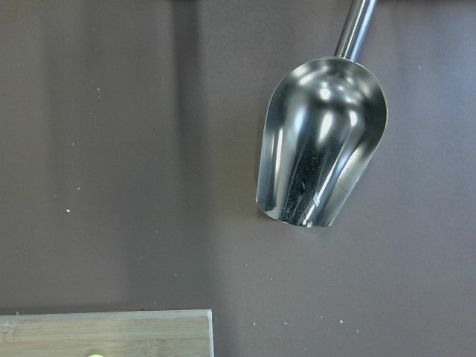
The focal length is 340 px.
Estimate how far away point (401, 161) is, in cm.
32.1
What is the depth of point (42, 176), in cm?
33.0
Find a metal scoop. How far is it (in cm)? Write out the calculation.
Position in the image: (320, 142)
Opposite edges: (273, 92), (383, 129)
Size in the image = √((383 - 273)² + (129 - 92)²) = 116 px
True size ≈ 9.4 cm
Depth = focal length · true size / size in the image = 340 · 9.4 / 116 = 27.6 cm
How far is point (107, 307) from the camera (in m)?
0.329
